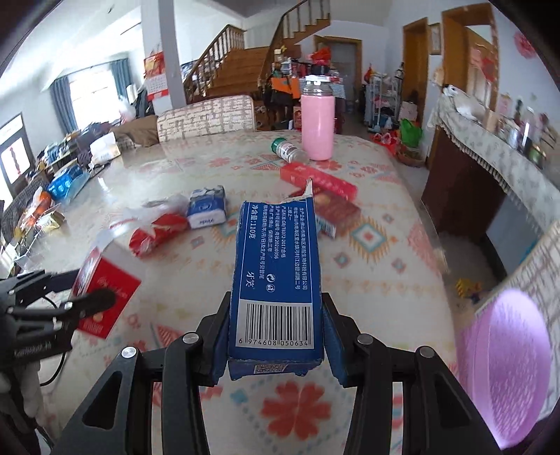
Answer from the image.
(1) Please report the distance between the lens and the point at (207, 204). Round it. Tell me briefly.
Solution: Approximately 29 cm.
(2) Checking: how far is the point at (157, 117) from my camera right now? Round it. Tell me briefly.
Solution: Somewhere near 70 cm.
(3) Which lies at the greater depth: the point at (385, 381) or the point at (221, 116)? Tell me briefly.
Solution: The more distant is the point at (221, 116).
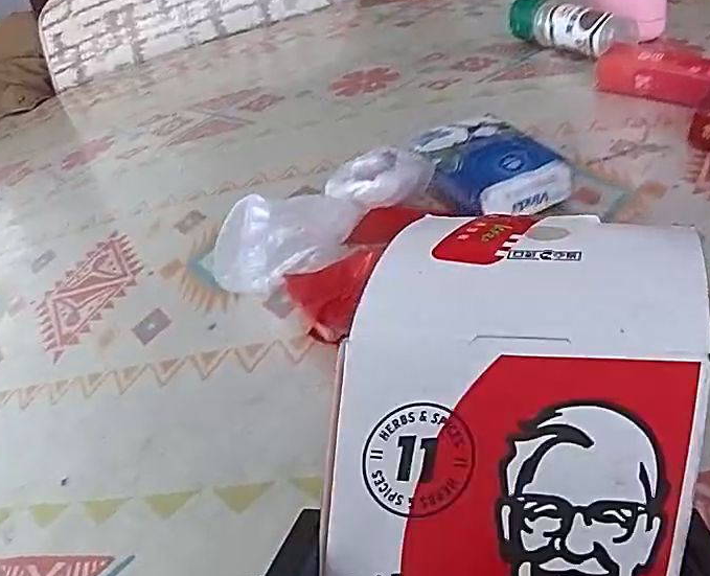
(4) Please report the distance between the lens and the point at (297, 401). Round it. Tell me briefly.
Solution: Approximately 25 cm.
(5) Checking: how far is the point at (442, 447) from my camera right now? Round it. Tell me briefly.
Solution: Somewhere near 9 cm.
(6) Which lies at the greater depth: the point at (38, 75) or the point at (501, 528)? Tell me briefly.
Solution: The more distant is the point at (38, 75).
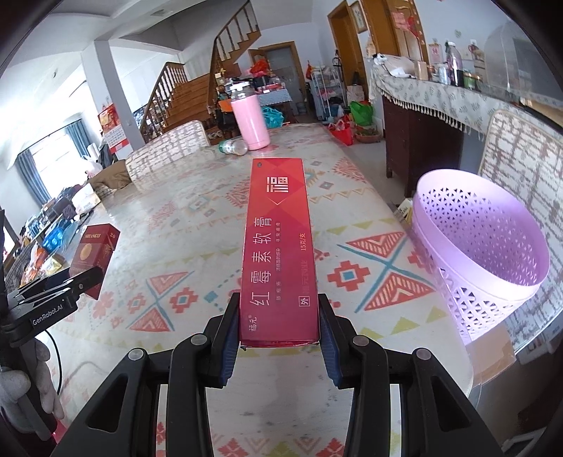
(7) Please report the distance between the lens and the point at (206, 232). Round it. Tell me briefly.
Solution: Approximately 29 cm.
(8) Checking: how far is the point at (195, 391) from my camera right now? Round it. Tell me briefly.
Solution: Somewhere near 5 cm.
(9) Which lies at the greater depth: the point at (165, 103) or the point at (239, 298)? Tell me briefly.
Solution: The more distant is the point at (165, 103).
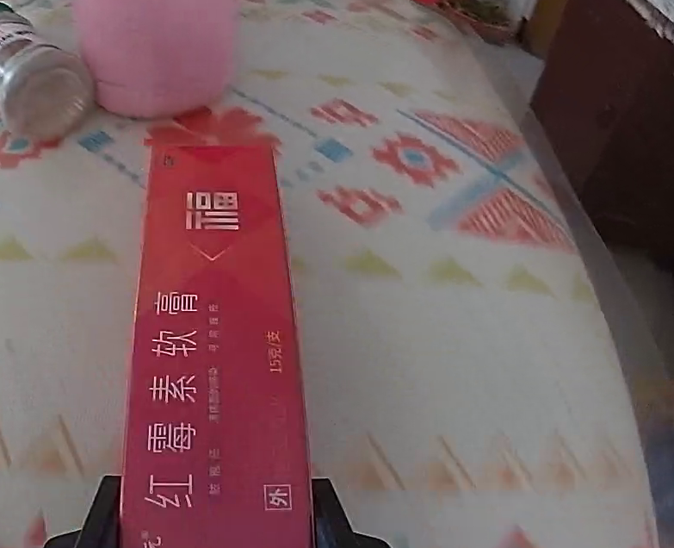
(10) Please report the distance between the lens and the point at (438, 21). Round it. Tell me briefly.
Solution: Approximately 34 cm.
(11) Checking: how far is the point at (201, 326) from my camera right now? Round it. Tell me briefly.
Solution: Somewhere near 12 cm.
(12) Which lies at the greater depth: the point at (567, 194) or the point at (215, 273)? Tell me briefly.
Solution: The more distant is the point at (567, 194).
